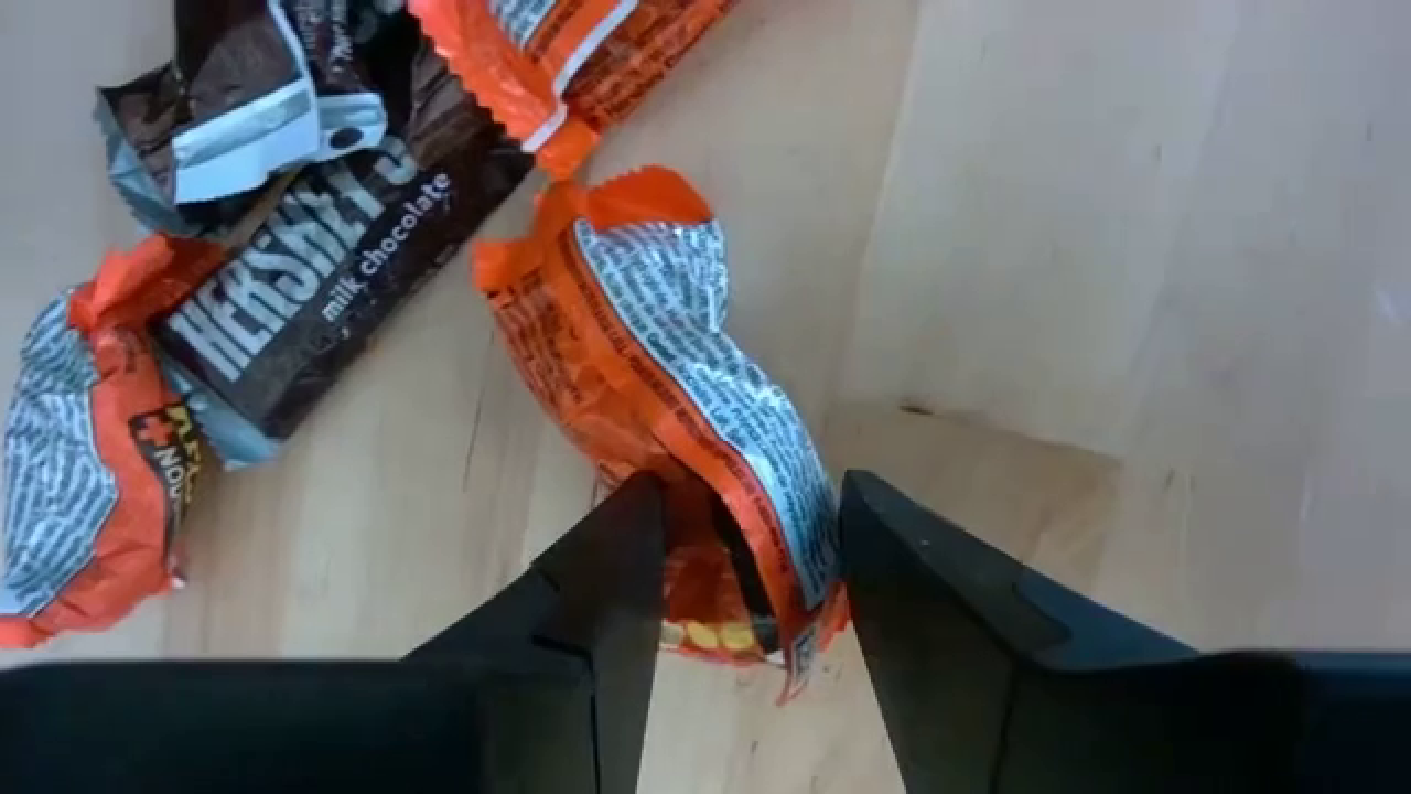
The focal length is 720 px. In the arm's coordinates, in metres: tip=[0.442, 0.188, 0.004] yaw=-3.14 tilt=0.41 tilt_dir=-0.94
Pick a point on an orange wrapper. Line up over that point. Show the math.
Orange wrapper: pixel (662, 417)
Spot straight below the gripper: (770, 514)
Gap right in the picture ~ -0.012 m
Gap up in the picture ~ 0.015 m
Picture right, in the arm's axes = (cos(yaw), sin(yaw)) = (cos(-3.14), sin(-3.14)) = (-1.000, -0.002)
Picture up, in the arm's axes = (-sin(yaw), cos(yaw)) = (0.002, -1.000)
Move = gap right * picture right + gap up * picture up = -0.012 * (-1.000, -0.002) + 0.015 * (0.002, -1.000) = (0.012, -0.015) m
Goal = tip + move = (0.442, 0.188) + (0.012, -0.015) = (0.454, 0.173) m
Distance to move = sqrt(0.012**2 + (-0.015)**2) = 0.019 m
Already lined up (within 0.02 m)? 0.019 < 0.02, so yes
